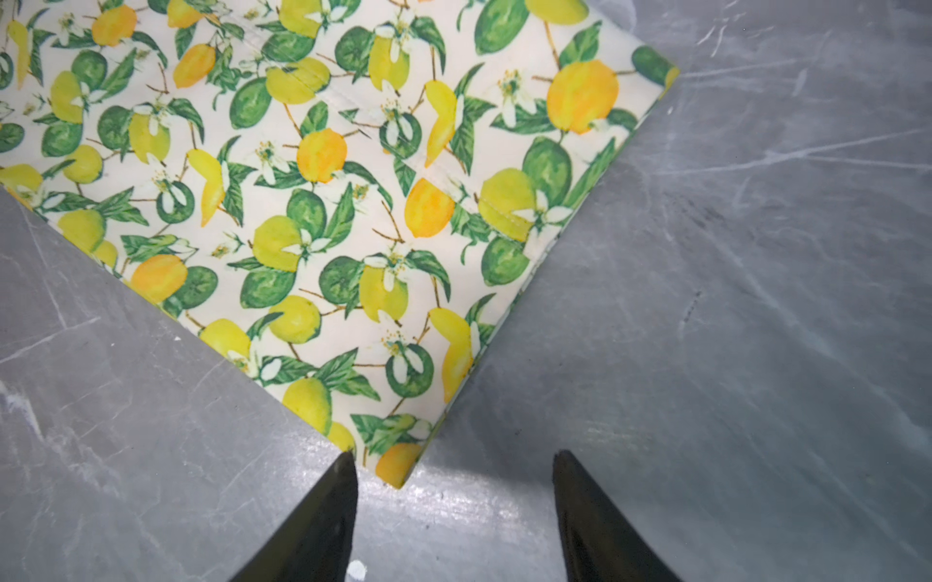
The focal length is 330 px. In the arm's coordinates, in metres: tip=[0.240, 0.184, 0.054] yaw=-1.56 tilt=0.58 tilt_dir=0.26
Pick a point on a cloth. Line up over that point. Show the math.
Cloth: at (325, 170)
Spot straight below the gripper: (467, 421)
Error right in the image ≈ -0.060 m
Error up in the image ≈ 0.100 m
Image right, in the arm's axes = (cos(yaw), sin(yaw)) = (cos(-1.56), sin(-1.56)) = (0.011, -1.000)
Image up, in the arm's axes = (-sin(yaw), cos(yaw)) = (1.000, 0.011)
Move = error right * image right + error up * image up = -0.060 * (0.011, -1.000) + 0.100 * (1.000, 0.011) = (0.099, 0.061) m
Target = tip + move = (0.240, 0.184) + (0.099, 0.061) = (0.339, 0.245) m
Length of the move = sqrt(0.099^2 + 0.061^2) = 0.116 m
Lined up to begin with (within 0.02 m)? 0.116 >= 0.02, so no
